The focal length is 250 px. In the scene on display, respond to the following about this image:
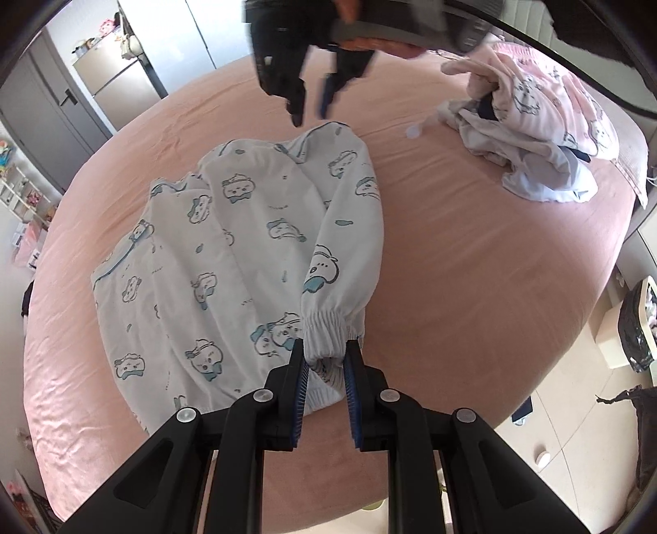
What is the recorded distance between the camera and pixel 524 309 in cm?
16.6

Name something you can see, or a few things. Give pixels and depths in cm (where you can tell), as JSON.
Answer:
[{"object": "elastic cuff", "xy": [329, 325]}, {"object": "pink bed", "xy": [472, 255], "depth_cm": 19.7}]

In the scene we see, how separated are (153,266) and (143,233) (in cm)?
8.8

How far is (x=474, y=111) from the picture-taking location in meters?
0.22

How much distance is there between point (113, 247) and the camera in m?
0.31

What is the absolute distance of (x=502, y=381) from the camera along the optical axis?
0.488ft

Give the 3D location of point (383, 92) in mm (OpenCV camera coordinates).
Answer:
(103, -339, 352)

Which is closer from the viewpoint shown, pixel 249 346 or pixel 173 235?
pixel 249 346

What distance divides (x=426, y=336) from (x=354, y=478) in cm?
11.9

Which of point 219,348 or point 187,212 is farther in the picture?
point 187,212

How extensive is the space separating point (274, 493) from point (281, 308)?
15.3 centimetres

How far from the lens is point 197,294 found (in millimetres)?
210

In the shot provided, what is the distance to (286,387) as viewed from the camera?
0.08 m

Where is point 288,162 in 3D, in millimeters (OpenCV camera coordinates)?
(-41, -131, 254)

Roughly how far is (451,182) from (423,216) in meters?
0.06

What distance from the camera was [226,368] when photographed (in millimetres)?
175

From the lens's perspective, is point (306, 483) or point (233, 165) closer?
point (306, 483)

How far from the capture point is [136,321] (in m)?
0.22
